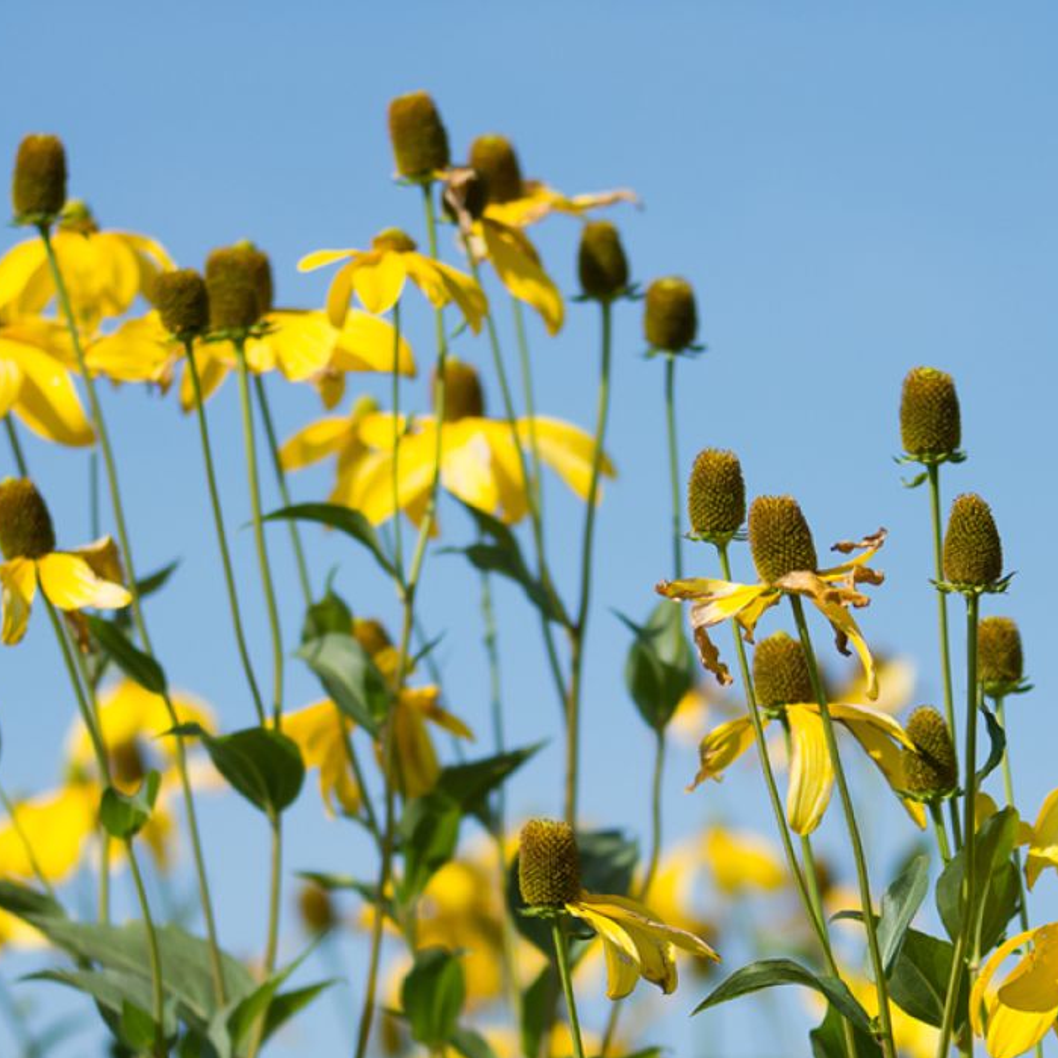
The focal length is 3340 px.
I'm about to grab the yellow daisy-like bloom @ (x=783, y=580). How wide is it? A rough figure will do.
Approximately 0.08 m.

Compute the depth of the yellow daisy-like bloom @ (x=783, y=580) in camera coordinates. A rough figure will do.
Approximately 1.11 m.

